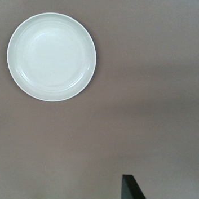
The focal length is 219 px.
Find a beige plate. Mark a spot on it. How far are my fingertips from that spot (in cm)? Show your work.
Where the fingertips would meet: pixel (59, 179), depth ≈ 16.4 cm
Beige plate: pixel (51, 57), depth ≈ 50.5 cm
Forward = object depth - fingertip depth = 50.5 - 16.4 = 34.1 cm
Right of the fingertips ≈ -4.1 cm
Down from the fingertips ≈ -15.8 cm
Distance = √(forward² + right² + down²) = √(34.1² + (-4.1)² + (-15.8)²) = 37.8 cm
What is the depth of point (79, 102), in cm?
54.8
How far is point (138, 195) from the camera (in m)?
0.119
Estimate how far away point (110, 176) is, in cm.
62.6
